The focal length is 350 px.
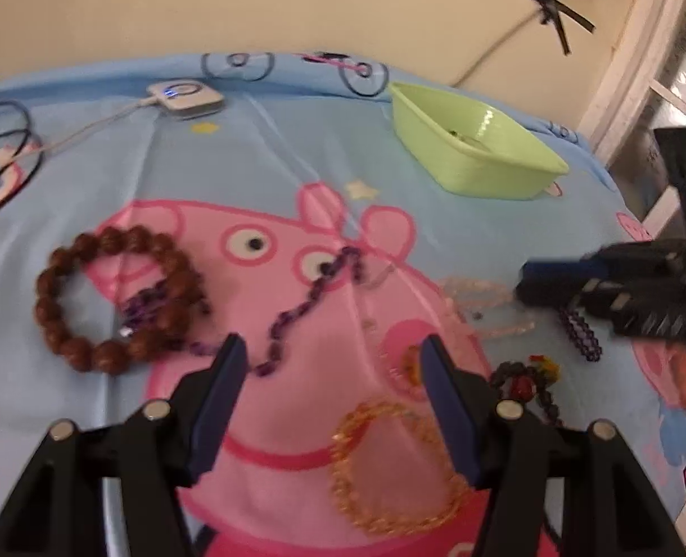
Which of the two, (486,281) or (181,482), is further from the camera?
(486,281)

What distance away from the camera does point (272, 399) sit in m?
0.145

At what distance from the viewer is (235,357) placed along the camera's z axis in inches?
4.06

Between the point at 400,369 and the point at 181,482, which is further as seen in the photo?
the point at 400,369

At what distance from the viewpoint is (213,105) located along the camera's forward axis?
298mm

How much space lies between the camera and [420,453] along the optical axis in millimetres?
143

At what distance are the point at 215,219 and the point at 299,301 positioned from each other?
0.259 feet

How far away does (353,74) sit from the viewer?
37.3 centimetres

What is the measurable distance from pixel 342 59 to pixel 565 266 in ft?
1.133

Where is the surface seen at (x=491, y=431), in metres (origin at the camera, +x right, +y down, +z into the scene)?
(0.037, 0.038, 0.074)

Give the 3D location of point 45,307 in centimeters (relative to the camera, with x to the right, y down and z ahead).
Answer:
(-14.6, 1.7, 12.4)

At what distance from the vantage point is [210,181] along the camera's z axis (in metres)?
0.229

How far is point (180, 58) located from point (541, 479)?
0.438m

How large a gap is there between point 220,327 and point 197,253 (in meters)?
0.051

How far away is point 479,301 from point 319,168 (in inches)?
6.30

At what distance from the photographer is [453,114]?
39.1 cm

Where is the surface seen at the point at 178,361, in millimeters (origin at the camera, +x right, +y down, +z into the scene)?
(-75, 39, 143)

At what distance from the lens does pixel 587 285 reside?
0.157 meters

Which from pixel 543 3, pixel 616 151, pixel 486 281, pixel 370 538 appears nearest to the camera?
pixel 370 538

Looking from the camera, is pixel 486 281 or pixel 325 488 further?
pixel 486 281

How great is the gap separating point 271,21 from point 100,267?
0.344m

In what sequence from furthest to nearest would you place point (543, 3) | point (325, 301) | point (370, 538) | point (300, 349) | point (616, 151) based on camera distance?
point (616, 151) > point (543, 3) > point (325, 301) > point (300, 349) > point (370, 538)

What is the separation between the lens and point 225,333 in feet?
0.522
